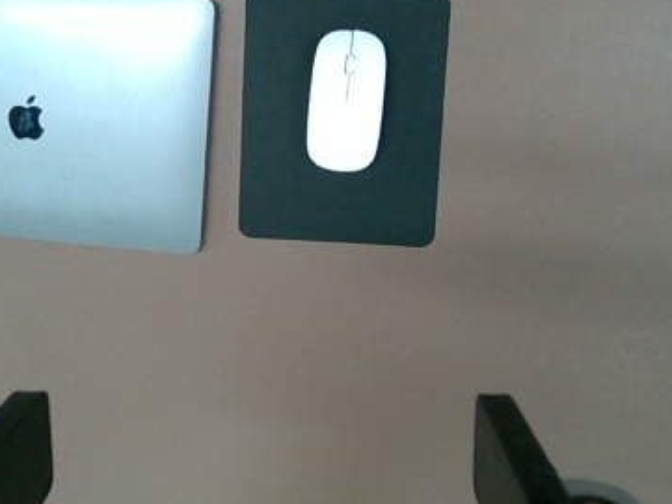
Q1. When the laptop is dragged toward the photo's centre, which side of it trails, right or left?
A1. Left

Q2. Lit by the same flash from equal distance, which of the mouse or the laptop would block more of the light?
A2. The laptop

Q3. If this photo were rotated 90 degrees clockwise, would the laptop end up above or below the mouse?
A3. Above

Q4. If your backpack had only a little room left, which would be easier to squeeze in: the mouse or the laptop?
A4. The mouse

